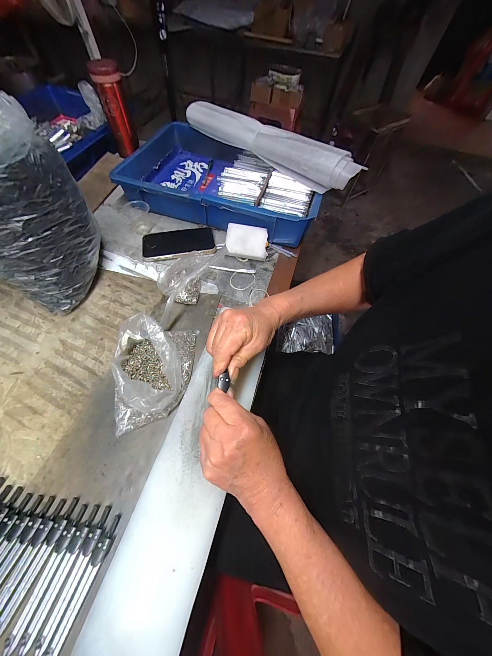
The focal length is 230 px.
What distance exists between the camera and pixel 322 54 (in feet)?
3.489

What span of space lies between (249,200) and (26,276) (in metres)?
0.427

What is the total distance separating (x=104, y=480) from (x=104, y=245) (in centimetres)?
41.3

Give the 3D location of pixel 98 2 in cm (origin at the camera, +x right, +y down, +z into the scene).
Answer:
(-73.6, -162.9, 109.3)

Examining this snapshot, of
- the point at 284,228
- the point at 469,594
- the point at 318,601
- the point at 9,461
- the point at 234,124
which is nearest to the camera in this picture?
the point at 469,594

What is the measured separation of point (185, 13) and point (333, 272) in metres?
1.705

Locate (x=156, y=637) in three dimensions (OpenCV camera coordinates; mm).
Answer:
(-83, 284, 220)

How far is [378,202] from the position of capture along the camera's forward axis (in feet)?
5.043

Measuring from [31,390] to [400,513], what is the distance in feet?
1.450

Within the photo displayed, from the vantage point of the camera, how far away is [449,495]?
15.4cm

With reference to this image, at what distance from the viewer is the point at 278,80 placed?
1.127 meters

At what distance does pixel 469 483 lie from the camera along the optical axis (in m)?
0.147

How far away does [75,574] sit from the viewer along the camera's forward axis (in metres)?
0.236

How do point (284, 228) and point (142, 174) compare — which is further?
point (142, 174)

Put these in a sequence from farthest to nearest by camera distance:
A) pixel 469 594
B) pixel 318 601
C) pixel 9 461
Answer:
pixel 9 461
pixel 318 601
pixel 469 594

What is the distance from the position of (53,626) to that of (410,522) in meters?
0.334

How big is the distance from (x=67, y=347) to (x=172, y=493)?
265 millimetres

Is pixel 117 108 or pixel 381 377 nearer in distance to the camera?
pixel 381 377

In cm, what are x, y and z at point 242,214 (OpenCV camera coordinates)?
(-0.8, -21.9, 44.1)

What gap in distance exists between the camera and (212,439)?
0.225 m

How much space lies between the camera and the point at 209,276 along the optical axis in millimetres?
445

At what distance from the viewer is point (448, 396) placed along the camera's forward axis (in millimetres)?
168

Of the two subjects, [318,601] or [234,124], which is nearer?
[318,601]
